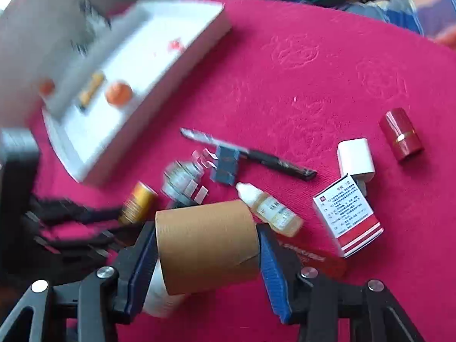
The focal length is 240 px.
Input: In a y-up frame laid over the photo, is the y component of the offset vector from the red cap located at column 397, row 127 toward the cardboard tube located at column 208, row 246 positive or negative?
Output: Negative.
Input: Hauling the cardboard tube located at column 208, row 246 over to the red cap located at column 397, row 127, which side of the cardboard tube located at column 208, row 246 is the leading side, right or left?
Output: Right.
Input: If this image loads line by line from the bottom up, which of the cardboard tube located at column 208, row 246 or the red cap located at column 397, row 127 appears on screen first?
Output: The cardboard tube.
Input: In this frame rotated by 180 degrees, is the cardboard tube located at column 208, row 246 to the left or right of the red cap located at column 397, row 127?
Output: Right.
